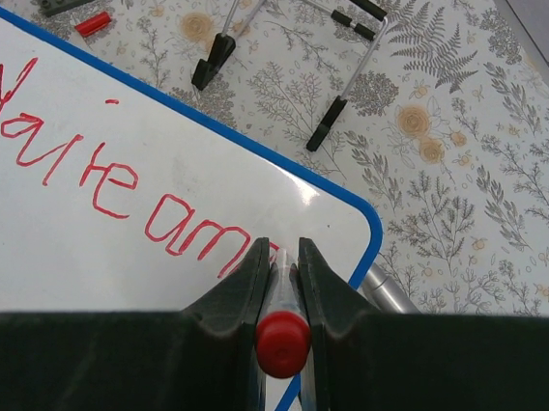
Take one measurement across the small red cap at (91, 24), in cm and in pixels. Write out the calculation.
Actual size ≈ 4.1 cm
Edges: (78, 32), (109, 16)
Size in pixels = sqrt((109 - 78)^2 + (32 - 16)^2) = 35 px
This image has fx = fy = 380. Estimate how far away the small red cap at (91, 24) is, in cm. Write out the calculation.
Distance from the camera = focal length * actual size / size in pixels = 380 * 4.1 / 35 = 44.5 cm
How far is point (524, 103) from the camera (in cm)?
46.6
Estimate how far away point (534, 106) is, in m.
0.466
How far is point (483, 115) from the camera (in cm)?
46.0
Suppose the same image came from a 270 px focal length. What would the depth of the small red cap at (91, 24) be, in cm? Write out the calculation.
Distance from the camera = focal length * actual size / size in pixels = 270 * 4.1 / 35 = 31.6 cm
